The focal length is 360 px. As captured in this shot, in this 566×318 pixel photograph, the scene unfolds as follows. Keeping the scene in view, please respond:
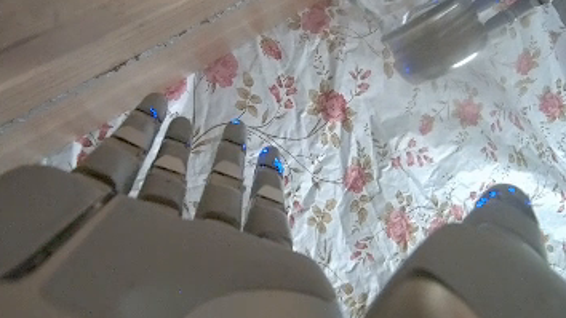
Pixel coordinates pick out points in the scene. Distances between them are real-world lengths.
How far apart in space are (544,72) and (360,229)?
0.61 metres

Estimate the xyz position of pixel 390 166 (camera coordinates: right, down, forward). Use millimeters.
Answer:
(198, 12, 676)

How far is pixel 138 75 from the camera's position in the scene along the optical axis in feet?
1.07

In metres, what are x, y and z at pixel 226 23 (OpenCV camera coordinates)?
(-0.057, -0.125, 0.347)

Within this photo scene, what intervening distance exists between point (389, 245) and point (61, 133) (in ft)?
1.81

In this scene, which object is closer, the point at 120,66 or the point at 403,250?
the point at 120,66

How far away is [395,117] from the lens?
687 mm

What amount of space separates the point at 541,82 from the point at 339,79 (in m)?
0.56

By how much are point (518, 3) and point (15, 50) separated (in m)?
0.43

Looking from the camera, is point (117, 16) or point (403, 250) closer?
point (117, 16)

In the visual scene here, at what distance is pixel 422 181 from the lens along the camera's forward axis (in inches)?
27.62

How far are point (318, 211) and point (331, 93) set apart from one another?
0.642 ft

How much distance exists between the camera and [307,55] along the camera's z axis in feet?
2.10

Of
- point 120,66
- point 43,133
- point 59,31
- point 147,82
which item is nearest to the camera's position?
point 59,31

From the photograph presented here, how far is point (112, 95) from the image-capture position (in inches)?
13.49

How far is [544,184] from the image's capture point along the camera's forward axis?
2.720ft

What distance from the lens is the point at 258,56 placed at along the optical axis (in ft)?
1.99

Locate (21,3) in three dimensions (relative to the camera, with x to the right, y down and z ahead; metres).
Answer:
(-0.092, -0.051, 0.119)

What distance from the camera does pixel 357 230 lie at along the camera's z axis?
66.1cm

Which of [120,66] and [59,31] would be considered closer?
[59,31]

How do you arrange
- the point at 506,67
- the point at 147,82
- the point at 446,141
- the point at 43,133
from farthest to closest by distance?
the point at 506,67 > the point at 446,141 > the point at 147,82 > the point at 43,133

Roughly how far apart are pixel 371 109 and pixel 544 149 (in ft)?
1.58

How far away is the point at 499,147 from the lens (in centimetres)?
77.3
